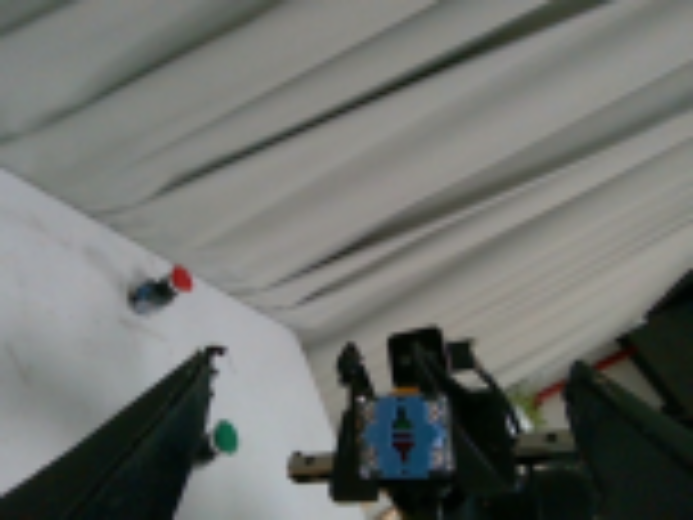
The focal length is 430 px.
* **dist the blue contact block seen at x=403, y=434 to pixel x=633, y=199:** 1.161 m
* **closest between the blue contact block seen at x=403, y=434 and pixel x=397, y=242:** The blue contact block seen at x=403, y=434
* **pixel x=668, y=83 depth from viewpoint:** 0.726 m
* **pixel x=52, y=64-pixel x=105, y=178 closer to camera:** Pixel x=52, y=64
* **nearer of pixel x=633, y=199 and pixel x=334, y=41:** Pixel x=334, y=41
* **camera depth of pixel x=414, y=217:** 0.805 m
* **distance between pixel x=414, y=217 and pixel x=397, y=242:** 0.057 m
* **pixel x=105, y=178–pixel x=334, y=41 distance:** 0.303 m
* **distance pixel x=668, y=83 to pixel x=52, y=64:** 0.887 m
